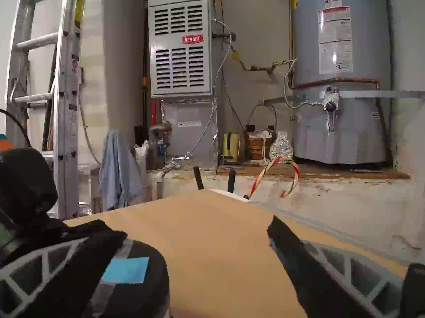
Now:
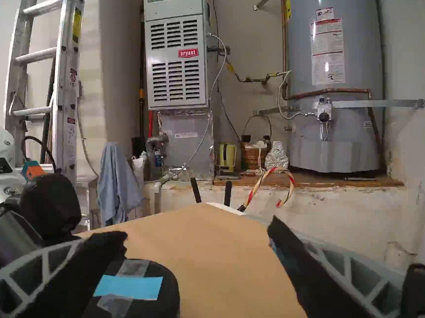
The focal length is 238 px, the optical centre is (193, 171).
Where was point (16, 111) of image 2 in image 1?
[17, 98]
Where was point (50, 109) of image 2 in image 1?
[51, 95]
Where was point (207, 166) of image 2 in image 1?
[210, 155]
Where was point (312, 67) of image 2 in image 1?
[320, 56]
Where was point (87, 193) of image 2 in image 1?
[89, 182]
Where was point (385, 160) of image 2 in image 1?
[391, 152]
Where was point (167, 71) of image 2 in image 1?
[171, 57]
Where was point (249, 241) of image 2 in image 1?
[255, 228]
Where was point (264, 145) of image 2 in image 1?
[268, 135]
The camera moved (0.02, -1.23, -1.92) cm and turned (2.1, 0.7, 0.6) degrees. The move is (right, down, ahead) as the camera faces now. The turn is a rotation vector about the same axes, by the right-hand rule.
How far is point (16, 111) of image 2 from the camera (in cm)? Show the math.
Same point in image 1: (17, 98)
Lens distortion: too large to triangulate
Depth by eye ≈ 116.8 cm
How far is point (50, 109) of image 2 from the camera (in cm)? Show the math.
Same point in image 1: (51, 95)
Lens distortion: too large to triangulate
Depth by eye ≈ 111.3 cm
